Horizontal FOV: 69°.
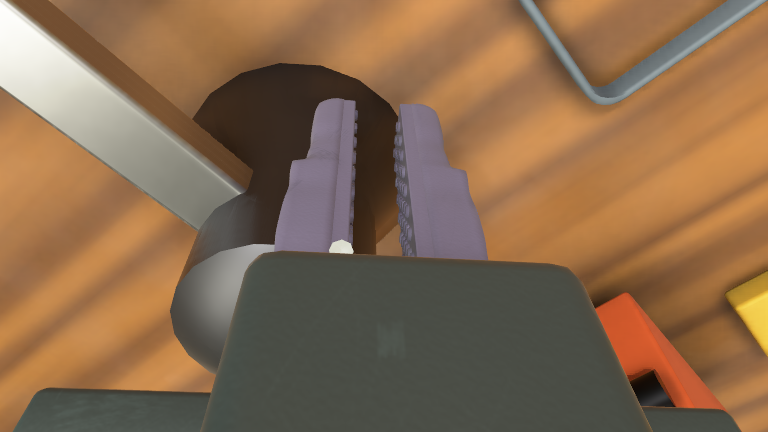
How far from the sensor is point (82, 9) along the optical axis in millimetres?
180

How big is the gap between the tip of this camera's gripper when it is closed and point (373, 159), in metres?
0.026

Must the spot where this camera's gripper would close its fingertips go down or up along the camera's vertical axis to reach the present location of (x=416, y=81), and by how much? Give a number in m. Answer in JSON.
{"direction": "up", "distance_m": 0.021}

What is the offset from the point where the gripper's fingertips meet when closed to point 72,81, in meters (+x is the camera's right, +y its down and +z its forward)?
(-0.074, -0.007, -0.029)

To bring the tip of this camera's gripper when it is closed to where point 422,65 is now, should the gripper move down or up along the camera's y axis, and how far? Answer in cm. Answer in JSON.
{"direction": "up", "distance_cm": 2.6}

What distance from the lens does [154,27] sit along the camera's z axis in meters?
0.184

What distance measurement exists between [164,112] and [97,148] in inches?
0.79

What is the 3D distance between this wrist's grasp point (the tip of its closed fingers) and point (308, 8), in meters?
0.049

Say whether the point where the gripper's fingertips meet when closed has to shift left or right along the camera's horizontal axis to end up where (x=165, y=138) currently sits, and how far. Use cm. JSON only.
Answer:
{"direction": "left", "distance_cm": 5.5}

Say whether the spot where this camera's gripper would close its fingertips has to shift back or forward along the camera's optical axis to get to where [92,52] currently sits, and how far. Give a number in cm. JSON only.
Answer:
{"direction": "back", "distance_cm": 2.6}

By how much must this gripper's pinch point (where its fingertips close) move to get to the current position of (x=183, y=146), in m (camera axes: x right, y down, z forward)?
(-0.051, 0.008, -0.017)

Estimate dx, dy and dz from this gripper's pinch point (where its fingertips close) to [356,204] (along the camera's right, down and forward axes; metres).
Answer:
(-0.006, 0.023, 0.004)

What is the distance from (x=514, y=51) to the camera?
0.632 ft

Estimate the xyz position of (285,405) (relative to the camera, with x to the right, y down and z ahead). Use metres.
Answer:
(-0.007, 0.013, 0.037)

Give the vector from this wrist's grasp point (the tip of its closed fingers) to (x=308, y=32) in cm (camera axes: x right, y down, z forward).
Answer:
(-2.3, -3.5, 2.0)

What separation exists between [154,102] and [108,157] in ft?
0.064

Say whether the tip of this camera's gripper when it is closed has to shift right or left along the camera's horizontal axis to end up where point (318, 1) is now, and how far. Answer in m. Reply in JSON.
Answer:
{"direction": "left", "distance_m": 0.019}

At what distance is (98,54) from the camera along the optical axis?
142 mm

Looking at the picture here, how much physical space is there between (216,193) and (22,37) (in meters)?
0.058

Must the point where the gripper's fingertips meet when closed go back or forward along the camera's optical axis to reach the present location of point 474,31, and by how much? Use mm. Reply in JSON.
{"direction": "forward", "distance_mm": 22}
